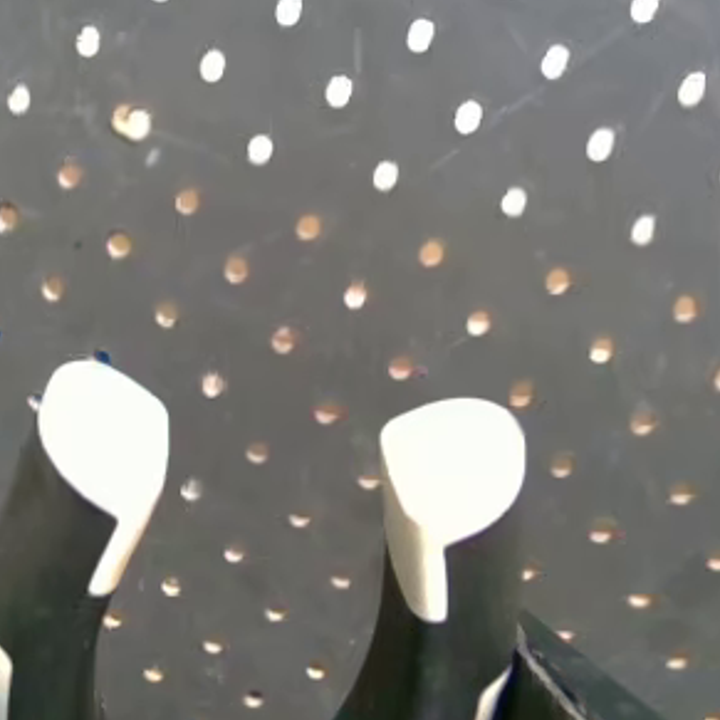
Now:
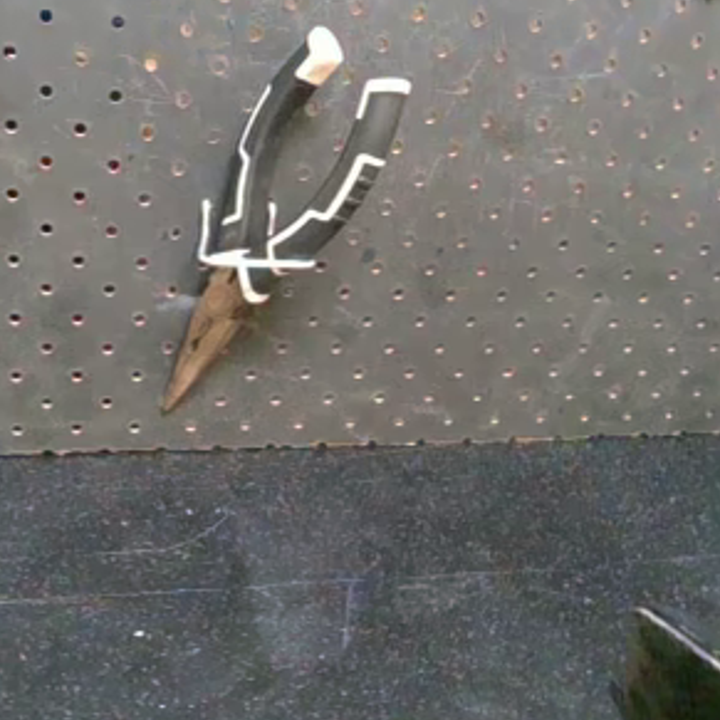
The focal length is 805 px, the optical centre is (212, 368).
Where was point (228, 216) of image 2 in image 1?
out of view
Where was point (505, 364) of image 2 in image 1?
out of view
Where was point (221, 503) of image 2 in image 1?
out of view
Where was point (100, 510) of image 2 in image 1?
out of view
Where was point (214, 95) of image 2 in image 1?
out of view
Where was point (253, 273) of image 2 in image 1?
out of view
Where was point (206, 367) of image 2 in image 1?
out of view
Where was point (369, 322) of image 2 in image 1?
out of view
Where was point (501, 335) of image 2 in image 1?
out of view
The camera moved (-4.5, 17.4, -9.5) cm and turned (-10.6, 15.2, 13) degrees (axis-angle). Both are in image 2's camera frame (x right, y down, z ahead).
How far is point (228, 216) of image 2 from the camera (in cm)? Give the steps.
Match in image 1: out of view, so can't triangulate
Estimated depth: about 32.3 cm
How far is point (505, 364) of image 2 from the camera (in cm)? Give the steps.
Match in image 1: out of view, so can't triangulate
Estimated depth: about 38.8 cm
